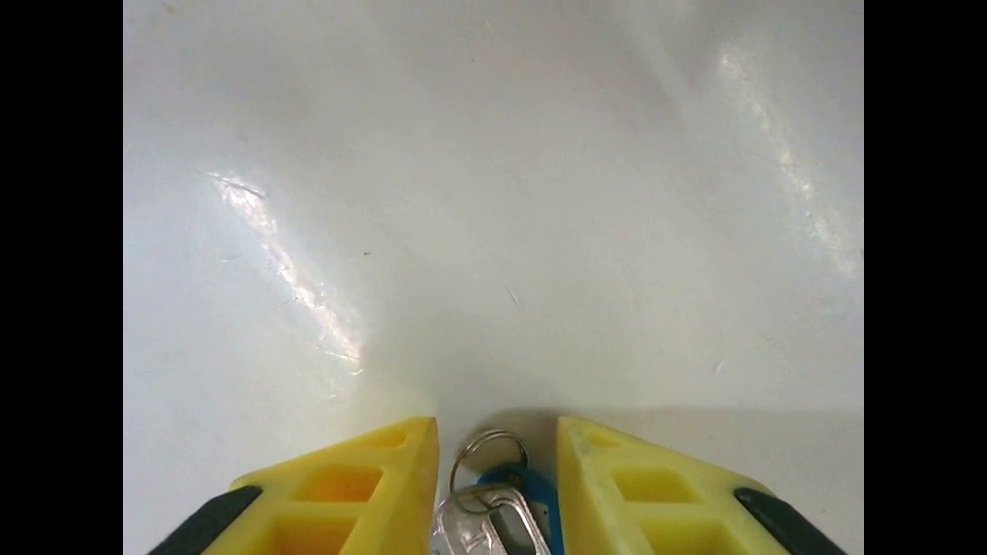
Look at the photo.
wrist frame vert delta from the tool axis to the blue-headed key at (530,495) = Down: 13 mm
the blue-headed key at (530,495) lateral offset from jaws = Right: 7 mm
